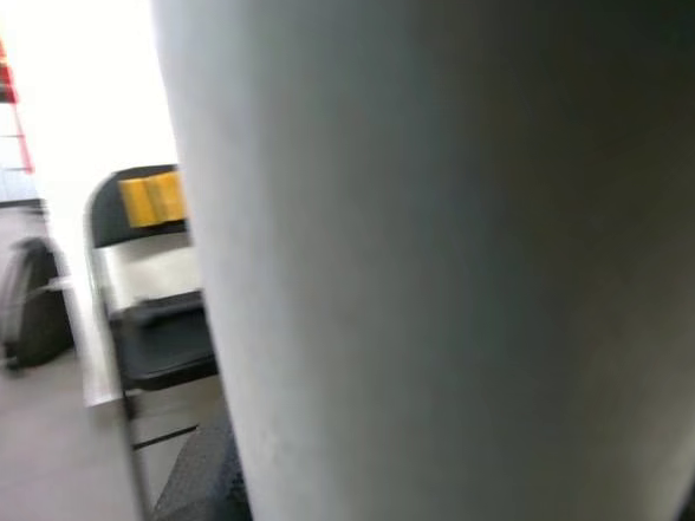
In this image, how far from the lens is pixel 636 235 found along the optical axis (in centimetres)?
4.4

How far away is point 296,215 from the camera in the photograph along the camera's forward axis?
48mm

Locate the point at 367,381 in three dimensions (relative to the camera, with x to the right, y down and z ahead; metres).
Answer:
(0.002, 0.013, 0.052)

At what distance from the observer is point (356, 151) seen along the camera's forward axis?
0.144 feet

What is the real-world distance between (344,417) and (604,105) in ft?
0.135

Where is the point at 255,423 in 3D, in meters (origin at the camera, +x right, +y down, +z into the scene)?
(-0.012, 0.021, 0.062)

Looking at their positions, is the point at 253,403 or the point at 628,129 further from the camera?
the point at 253,403

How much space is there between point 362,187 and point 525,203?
1.5 cm

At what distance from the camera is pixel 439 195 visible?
0.043 metres

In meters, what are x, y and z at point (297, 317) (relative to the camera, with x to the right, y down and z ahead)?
(-0.005, 0.006, 0.052)

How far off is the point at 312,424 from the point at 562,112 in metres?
0.042

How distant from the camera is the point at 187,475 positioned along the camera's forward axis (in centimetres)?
6.6

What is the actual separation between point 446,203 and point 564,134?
0.46 inches

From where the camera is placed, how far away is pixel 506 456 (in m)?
0.053

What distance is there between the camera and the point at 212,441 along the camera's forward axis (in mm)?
70

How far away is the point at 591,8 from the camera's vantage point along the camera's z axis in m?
0.038

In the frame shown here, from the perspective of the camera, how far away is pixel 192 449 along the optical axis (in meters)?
0.070

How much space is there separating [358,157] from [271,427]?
36 millimetres

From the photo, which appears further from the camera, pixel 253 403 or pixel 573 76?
pixel 253 403
